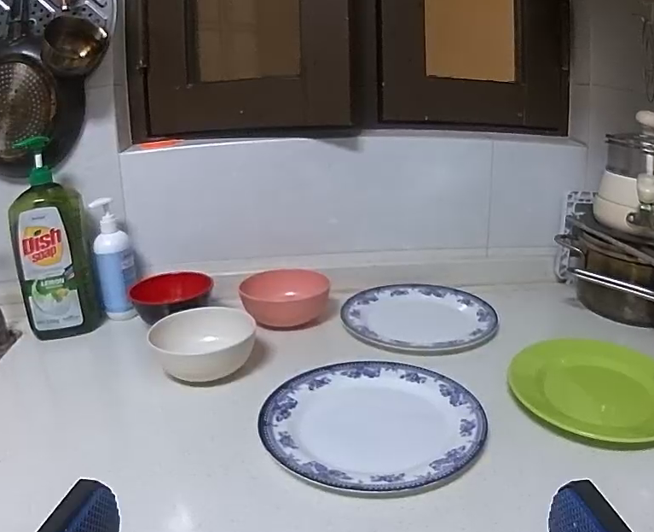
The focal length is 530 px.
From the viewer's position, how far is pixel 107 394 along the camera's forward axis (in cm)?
52.2

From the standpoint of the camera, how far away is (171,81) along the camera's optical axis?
732 millimetres

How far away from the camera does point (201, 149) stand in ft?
2.364

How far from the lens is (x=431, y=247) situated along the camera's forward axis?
799 millimetres

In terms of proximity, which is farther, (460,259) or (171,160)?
(460,259)

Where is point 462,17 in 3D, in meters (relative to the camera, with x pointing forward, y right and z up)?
(0.763, 0.214, 0.405)

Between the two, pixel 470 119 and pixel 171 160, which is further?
pixel 470 119

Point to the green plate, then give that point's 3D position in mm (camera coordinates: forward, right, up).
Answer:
[599,392], at (495, 291, -128)

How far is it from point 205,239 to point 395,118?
34.3 cm

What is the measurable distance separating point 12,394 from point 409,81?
2.309 feet

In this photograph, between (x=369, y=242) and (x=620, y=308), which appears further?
(x=369, y=242)

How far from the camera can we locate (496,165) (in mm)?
769

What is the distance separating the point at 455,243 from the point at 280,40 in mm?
411

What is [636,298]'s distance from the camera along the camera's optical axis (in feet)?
2.096

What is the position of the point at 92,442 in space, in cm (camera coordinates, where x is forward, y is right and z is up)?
(44.0, -22.3, -16.1)

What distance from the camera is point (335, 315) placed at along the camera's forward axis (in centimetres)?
71.2

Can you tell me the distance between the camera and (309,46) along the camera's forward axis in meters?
0.671

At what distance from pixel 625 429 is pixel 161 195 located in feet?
2.159
